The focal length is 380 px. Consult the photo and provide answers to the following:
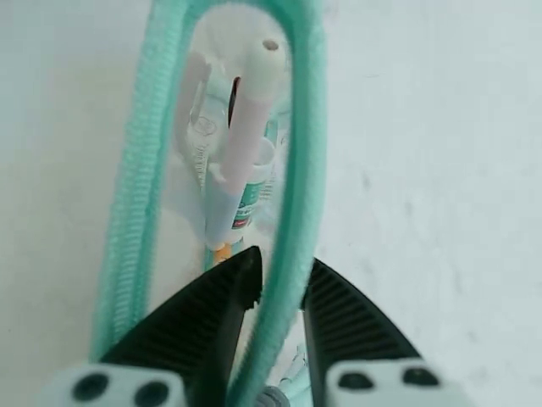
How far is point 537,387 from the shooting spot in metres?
0.27

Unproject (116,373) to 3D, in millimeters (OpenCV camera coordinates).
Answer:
(-29, 34, 74)

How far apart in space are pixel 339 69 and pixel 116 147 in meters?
0.17

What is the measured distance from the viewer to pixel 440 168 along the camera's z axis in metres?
0.26

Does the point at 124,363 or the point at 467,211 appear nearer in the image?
the point at 124,363

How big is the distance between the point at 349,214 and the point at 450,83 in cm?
10.9

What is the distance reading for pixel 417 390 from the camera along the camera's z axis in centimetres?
7.2

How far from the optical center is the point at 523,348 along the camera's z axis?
271 millimetres

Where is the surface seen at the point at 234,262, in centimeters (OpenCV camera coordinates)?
(-1.1, 2.1, 12.7)

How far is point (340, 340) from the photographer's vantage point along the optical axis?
9.2 centimetres

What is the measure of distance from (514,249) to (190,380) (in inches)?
10.28

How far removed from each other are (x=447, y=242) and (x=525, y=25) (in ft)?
0.49

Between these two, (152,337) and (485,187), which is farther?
(485,187)

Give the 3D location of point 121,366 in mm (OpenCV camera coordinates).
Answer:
(-30, 34, 79)

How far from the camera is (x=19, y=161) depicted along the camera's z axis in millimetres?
284

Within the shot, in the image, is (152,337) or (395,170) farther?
(395,170)

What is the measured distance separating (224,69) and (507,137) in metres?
0.19

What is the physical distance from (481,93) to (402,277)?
0.437 ft

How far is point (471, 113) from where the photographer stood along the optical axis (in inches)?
10.05

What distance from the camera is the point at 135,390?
70mm

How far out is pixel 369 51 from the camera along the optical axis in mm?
256
